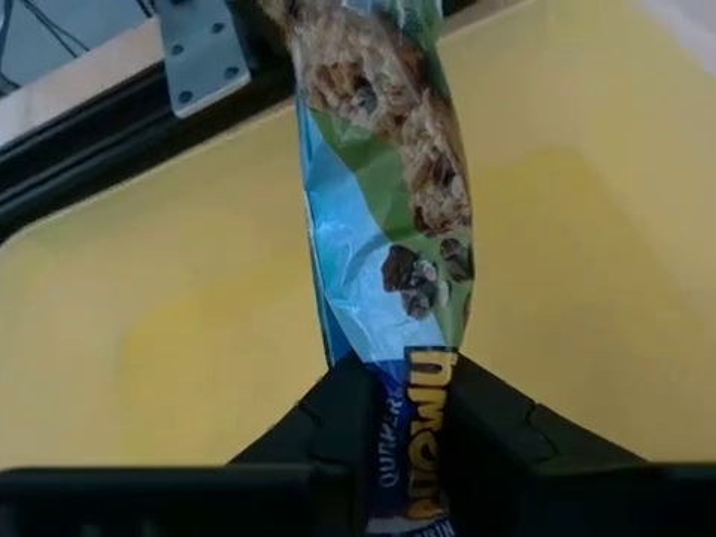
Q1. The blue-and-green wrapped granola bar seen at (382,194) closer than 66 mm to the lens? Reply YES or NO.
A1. NO.

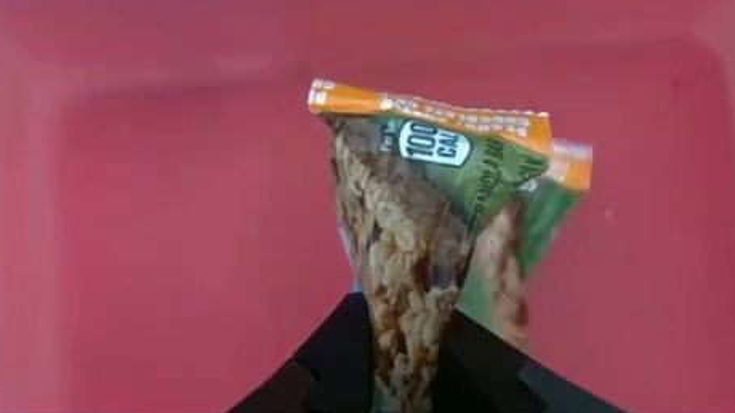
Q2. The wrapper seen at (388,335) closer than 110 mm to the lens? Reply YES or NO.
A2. YES.

